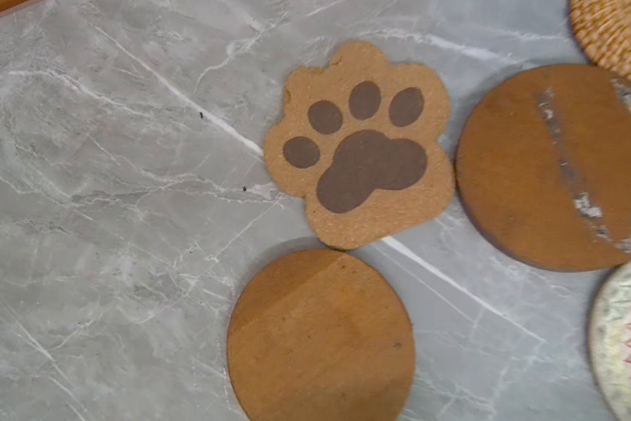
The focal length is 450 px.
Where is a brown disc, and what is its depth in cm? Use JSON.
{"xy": [320, 327], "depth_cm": 26.4}
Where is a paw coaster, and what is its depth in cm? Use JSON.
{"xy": [356, 154], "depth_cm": 28.3}
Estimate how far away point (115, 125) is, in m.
0.34
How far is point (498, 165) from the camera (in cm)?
25.4
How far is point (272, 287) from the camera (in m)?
0.28
